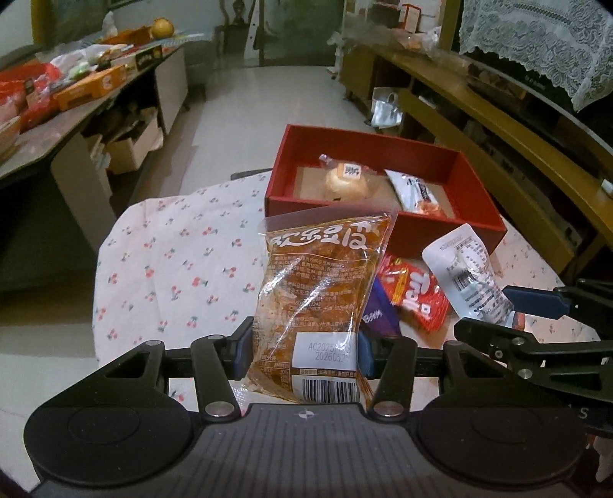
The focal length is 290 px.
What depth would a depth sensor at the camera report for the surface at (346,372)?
11.7 cm
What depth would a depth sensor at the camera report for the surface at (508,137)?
39.0 cm
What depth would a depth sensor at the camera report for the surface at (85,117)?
34.8 cm
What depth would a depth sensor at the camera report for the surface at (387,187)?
42.0 cm
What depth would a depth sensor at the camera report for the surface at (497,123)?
41.5 cm
